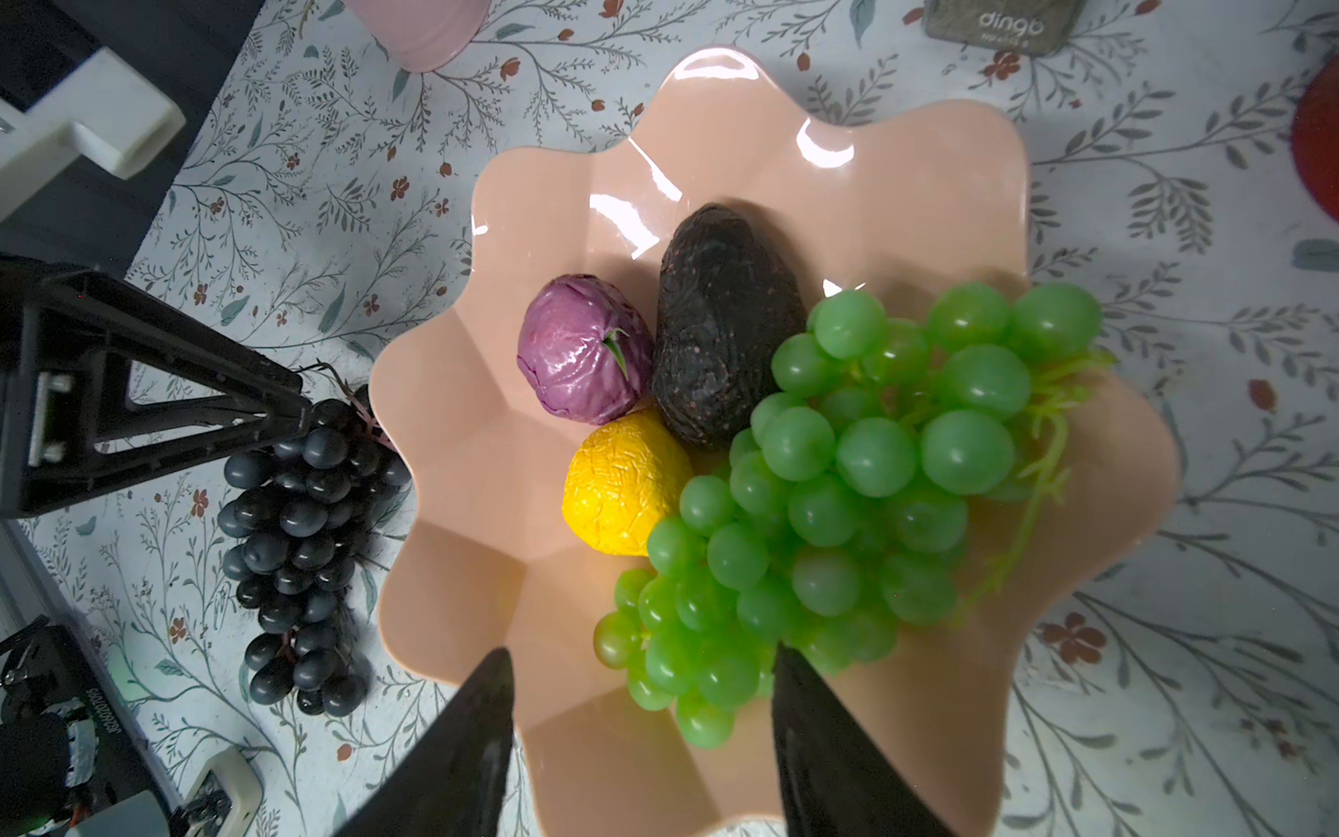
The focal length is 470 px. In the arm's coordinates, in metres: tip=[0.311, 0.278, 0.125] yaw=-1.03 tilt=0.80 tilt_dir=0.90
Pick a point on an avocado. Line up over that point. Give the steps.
Avocado: at (732, 309)
Going straight down, the gripper lands at: (697, 632)
Error right in the picture ≈ 0.016 m
Error up in the picture ≈ 0.097 m
Picture right, in the arm's axes = (cos(yaw), sin(yaw)) = (cos(-1.03), sin(-1.03)) = (0.515, -0.857)
Picture up, in the arm's axes = (-sin(yaw), cos(yaw)) = (0.857, 0.515)
Move = error right × picture right + error up × picture up = 0.016 × (0.515, -0.857) + 0.097 × (0.857, 0.515) = (0.091, 0.036) m
New position = tip + move = (0.311, 0.278) + (0.091, 0.036) = (0.402, 0.314) m
Distance to move = √(0.091² + 0.036²) = 0.098 m
Already lined up (within 0.02 m)? 0.098 ≥ 0.02, so no
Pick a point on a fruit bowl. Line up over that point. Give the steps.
Fruit bowl: at (890, 207)
Going straight down, the gripper lands at: (697, 632)
Error right in the picture ≈ 0.071 m
Error up in the picture ≈ 0.132 m
Picture right, in the arm's axes = (cos(yaw), sin(yaw)) = (cos(-1.03), sin(-1.03)) = (0.515, -0.857)
Picture up, in the arm's axes = (-sin(yaw), cos(yaw)) = (0.857, 0.515)
Move = error right × picture right + error up × picture up = 0.071 × (0.515, -0.857) + 0.132 × (0.857, 0.515) = (0.150, 0.007) m
New position = tip + move = (0.311, 0.278) + (0.150, 0.007) = (0.461, 0.285) m
Distance to move = √(0.150² + 0.007²) = 0.150 m
Already lined up (within 0.02 m)? 0.150 ≥ 0.02, so no
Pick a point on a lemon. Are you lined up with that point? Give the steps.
Lemon: at (630, 469)
Going straight down, the gripper lands at: (697, 632)
Error right in the picture ≈ -0.025 m
Error up in the picture ≈ 0.049 m
Picture right, in the arm's axes = (cos(yaw), sin(yaw)) = (cos(-1.03), sin(-1.03)) = (0.515, -0.857)
Picture up, in the arm's axes = (-sin(yaw), cos(yaw)) = (0.857, 0.515)
Move = error right × picture right + error up × picture up = -0.025 × (0.515, -0.857) + 0.049 × (0.857, 0.515) = (0.029, 0.047) m
New position = tip + move = (0.311, 0.278) + (0.029, 0.047) = (0.340, 0.325) m
Distance to move = √(0.029² + 0.047²) = 0.055 m
Lined up (within 0.02 m)? 0.055 ≥ 0.02, so no
